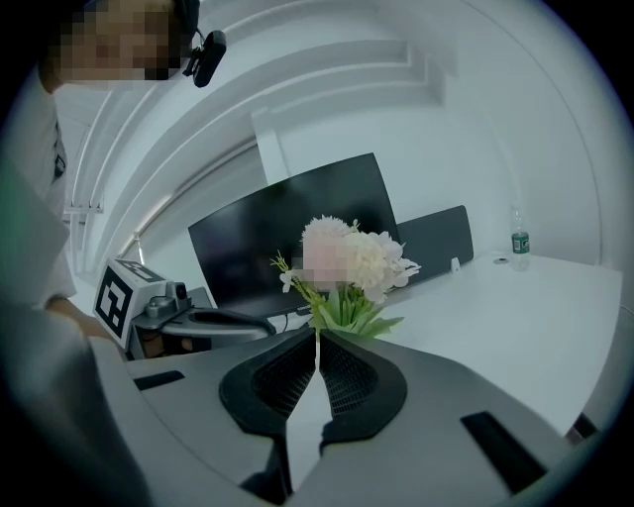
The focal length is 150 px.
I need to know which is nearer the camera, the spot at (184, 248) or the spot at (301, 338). The spot at (301, 338).
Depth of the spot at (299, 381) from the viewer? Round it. Roughly 3 in.
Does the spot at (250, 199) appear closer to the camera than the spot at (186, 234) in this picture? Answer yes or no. Yes.
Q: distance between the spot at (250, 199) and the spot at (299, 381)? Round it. Roughly 16 in.
